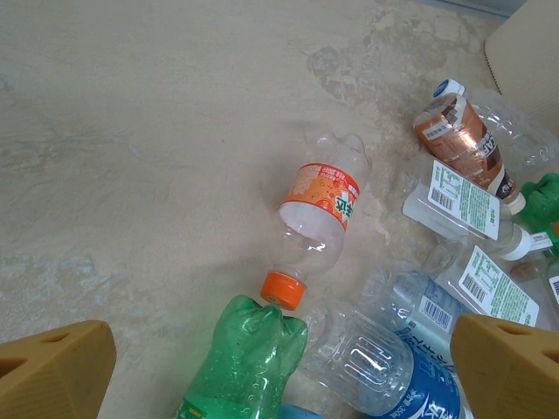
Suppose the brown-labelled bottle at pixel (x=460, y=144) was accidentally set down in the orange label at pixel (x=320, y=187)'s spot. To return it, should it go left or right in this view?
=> Right.
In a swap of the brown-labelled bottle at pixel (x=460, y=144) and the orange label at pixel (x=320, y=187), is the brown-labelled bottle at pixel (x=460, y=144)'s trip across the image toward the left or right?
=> Left.
